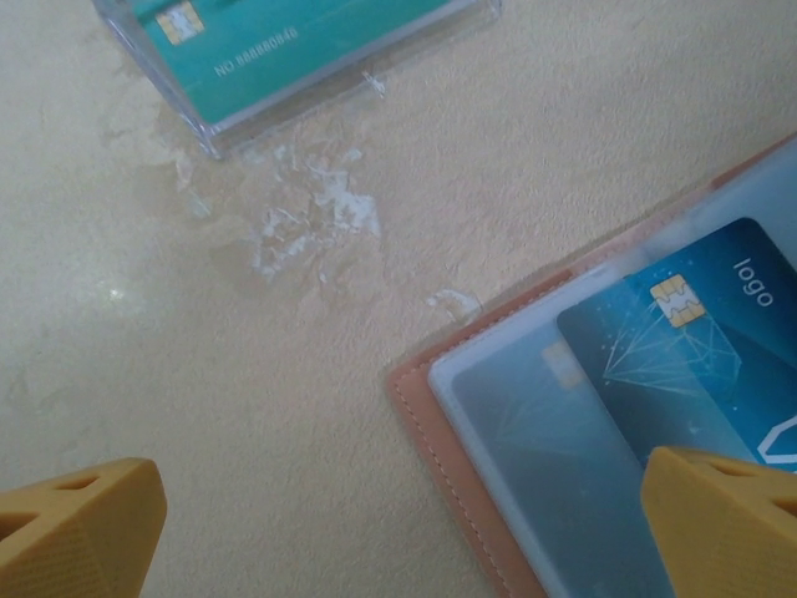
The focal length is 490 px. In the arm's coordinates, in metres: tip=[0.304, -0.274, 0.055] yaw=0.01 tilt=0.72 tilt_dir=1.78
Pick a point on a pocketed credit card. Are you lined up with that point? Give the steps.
Pocketed credit card: pixel (685, 348)
Where the gripper would land if lowered vertically: (420, 459)
Gap right in the image ≈ 0.063 m
Gap up in the image ≈ 0.027 m
Image right, in the arm's axes = (cos(yaw), sin(yaw)) = (cos(0.01), sin(0.01)) = (1.000, 0.010)
Image up, in the arm's axes = (-sin(yaw), cos(yaw)) = (-0.010, 1.000)
Move = gap right * image right + gap up * image up = 0.063 * (1.000, 0.010) + 0.027 * (-0.010, 1.000) = (0.063, 0.028) m
New position = tip + move = (0.304, -0.274) + (0.063, 0.028) = (0.367, -0.246) m
Length of the move = sqrt(0.063^2 + 0.028^2) = 0.069 m
Lined up (within 0.02 m)? 0.069 >= 0.02, so no
